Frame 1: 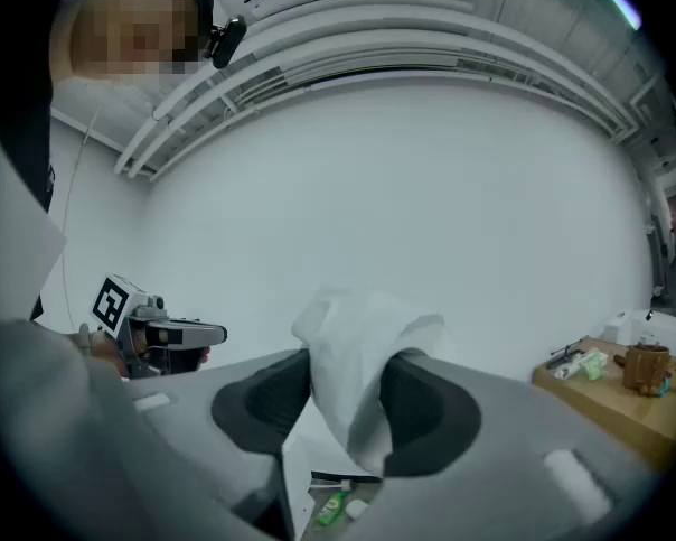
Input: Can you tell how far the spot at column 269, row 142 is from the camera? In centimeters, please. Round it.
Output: 85 centimeters
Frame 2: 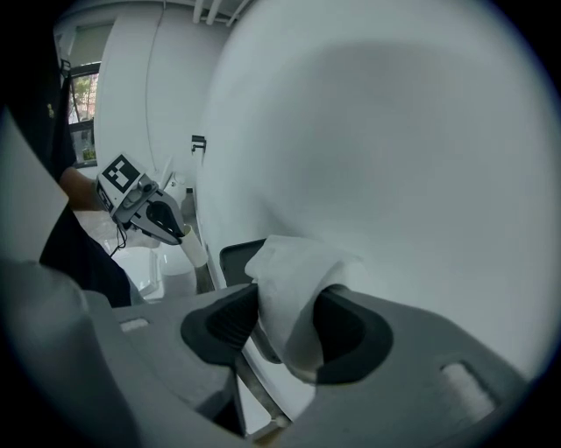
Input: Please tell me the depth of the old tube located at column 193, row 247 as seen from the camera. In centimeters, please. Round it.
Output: 25 centimeters
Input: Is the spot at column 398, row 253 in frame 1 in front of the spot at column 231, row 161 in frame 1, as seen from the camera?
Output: Yes
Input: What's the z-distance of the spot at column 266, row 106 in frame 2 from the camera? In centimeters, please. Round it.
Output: 22 centimeters
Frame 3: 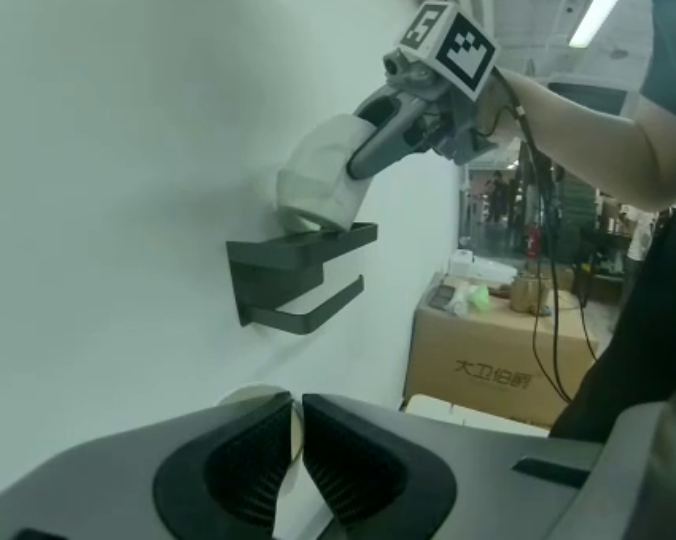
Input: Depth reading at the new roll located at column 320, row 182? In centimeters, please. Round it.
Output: 24 centimeters
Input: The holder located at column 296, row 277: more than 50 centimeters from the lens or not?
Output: No
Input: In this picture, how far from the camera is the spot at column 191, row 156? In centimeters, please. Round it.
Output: 19 centimeters
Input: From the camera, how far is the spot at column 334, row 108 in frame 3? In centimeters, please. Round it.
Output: 38 centimeters
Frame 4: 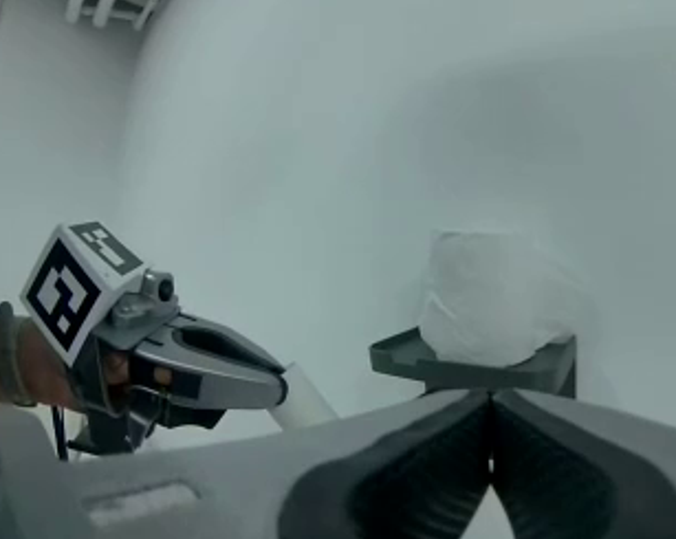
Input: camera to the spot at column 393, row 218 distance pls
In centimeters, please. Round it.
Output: 40 centimeters
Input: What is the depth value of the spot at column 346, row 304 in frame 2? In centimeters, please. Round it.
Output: 7 centimeters
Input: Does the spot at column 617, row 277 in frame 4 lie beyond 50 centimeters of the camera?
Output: No
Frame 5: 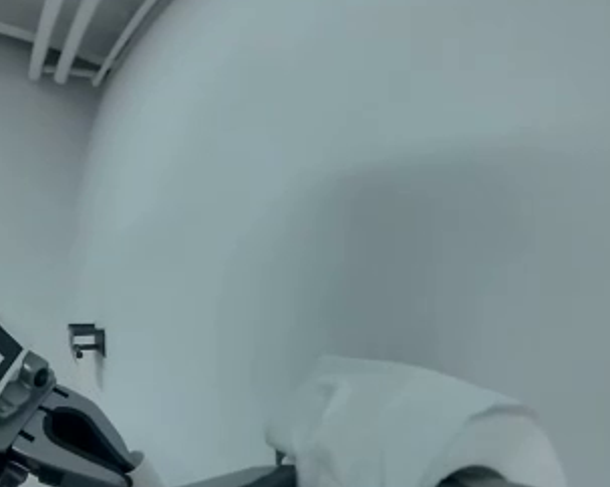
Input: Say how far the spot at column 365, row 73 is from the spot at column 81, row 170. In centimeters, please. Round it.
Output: 146 centimeters
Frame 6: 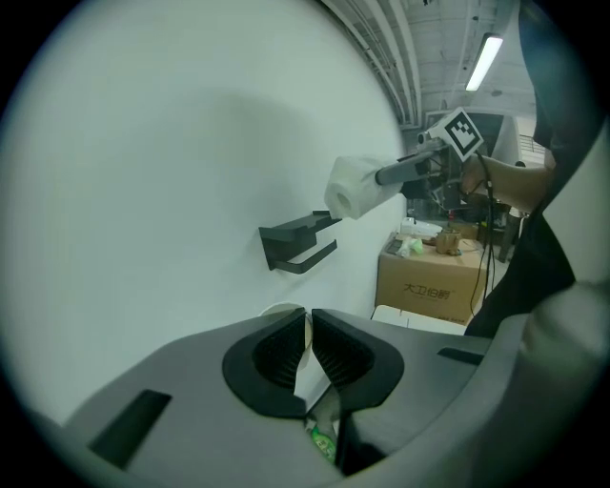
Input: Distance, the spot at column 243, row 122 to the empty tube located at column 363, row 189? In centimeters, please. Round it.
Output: 26 centimeters
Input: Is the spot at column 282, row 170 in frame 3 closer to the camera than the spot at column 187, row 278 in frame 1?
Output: Yes
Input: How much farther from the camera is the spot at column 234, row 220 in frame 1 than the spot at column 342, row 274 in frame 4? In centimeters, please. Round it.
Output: 36 centimeters
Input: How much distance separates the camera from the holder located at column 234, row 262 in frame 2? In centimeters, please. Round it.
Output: 20 centimeters
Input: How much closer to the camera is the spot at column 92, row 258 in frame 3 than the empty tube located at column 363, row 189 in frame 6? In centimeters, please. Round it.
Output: 9 centimeters
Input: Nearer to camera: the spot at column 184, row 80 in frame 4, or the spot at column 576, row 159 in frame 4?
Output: The spot at column 576, row 159 in frame 4
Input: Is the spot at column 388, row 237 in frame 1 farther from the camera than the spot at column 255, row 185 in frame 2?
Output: Yes
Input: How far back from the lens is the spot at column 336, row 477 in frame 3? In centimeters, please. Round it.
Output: 8 centimeters
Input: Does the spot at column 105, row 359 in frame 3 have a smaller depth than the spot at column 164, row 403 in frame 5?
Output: Yes
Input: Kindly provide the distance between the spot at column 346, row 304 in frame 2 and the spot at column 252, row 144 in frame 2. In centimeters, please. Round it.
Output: 33 centimeters
